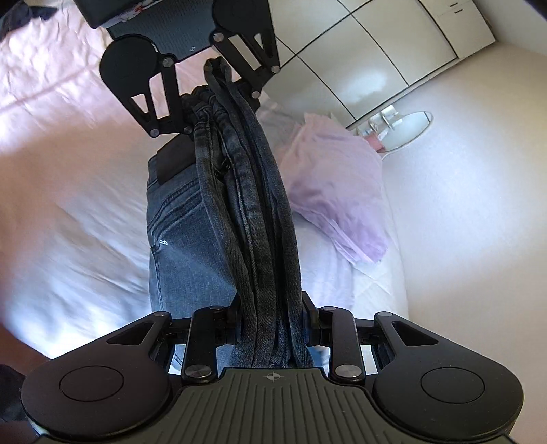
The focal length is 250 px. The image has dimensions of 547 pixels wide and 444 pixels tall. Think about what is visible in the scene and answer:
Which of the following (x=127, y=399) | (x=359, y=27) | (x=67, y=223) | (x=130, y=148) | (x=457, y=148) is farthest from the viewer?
(x=359, y=27)

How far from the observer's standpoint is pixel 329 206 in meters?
0.79

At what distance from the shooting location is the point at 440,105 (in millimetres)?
1424

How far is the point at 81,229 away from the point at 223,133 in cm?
42.7

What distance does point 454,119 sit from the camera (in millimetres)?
1250

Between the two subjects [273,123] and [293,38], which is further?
[293,38]

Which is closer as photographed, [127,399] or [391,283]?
[127,399]

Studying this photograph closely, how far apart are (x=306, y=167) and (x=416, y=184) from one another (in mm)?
746

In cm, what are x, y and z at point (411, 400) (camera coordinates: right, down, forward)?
(3.2, 3.8, 4.5)

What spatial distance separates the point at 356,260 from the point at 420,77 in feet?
6.89

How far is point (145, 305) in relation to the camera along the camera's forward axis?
42.2 centimetres

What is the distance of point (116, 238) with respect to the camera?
433 millimetres

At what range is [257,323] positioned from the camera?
0.359 ft

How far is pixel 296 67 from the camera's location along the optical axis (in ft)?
6.22

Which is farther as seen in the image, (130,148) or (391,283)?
(391,283)

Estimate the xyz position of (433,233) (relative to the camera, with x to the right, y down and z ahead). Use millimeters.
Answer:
(698, -18, 984)

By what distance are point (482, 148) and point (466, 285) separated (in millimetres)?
809

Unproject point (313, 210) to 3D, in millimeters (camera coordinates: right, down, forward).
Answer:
(115, -84, 788)

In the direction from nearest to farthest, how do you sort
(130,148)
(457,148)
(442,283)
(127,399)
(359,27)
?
(127,399), (130,148), (442,283), (457,148), (359,27)

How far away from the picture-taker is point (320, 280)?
0.79 metres

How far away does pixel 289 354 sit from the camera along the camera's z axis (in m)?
0.11

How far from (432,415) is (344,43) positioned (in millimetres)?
2448

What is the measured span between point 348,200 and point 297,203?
17.3 centimetres
